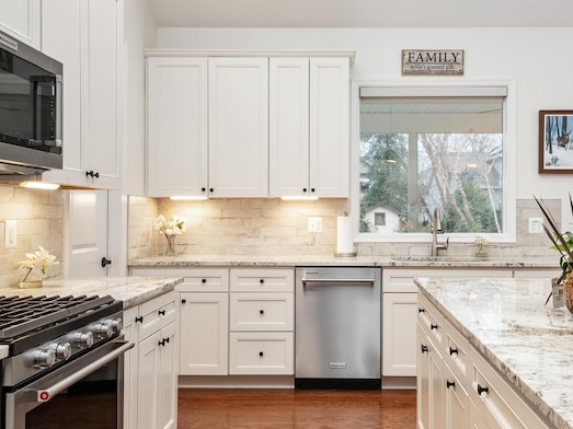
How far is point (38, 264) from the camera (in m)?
2.307
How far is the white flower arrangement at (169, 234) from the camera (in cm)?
416.8
